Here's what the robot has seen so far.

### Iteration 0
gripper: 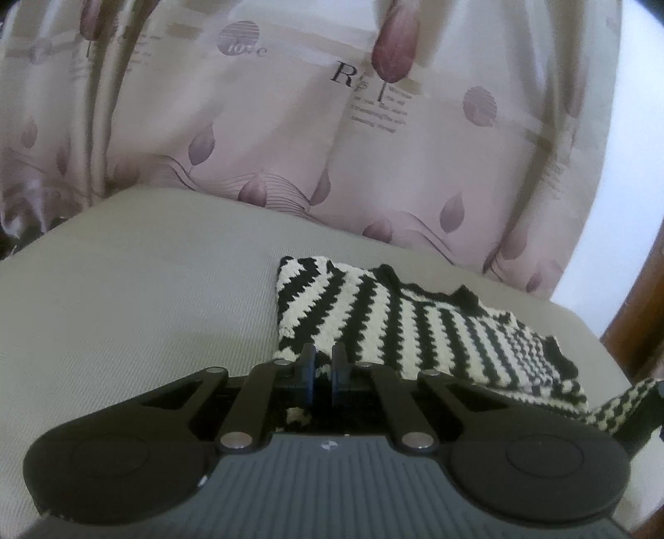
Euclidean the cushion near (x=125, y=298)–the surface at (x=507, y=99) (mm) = 692
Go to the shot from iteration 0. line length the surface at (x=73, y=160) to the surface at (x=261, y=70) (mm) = 433
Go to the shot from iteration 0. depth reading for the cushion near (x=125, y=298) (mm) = 274

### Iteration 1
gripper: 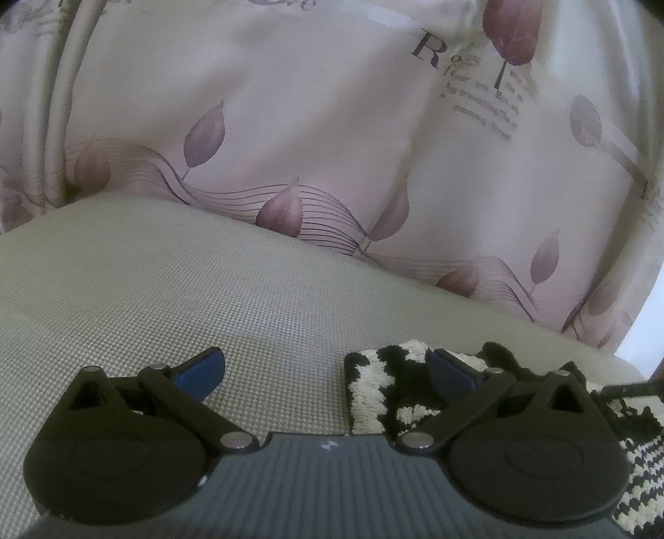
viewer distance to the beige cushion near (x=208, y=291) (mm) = 235

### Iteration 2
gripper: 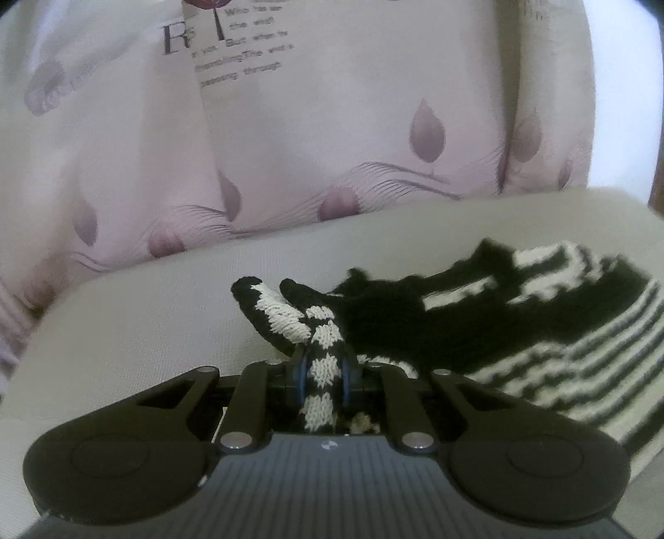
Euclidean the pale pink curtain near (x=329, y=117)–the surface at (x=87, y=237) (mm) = 404
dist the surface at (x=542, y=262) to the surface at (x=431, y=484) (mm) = 321
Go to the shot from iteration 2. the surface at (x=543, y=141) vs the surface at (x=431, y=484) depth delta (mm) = 313
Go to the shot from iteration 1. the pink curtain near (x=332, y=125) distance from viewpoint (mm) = 332
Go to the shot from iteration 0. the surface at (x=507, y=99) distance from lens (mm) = 447
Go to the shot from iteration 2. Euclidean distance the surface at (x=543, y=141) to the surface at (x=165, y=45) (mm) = 545
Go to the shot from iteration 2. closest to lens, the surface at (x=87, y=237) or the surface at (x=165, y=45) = surface at (x=165, y=45)
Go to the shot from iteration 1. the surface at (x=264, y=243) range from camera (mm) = 347
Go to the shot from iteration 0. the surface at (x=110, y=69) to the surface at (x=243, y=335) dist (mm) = 541
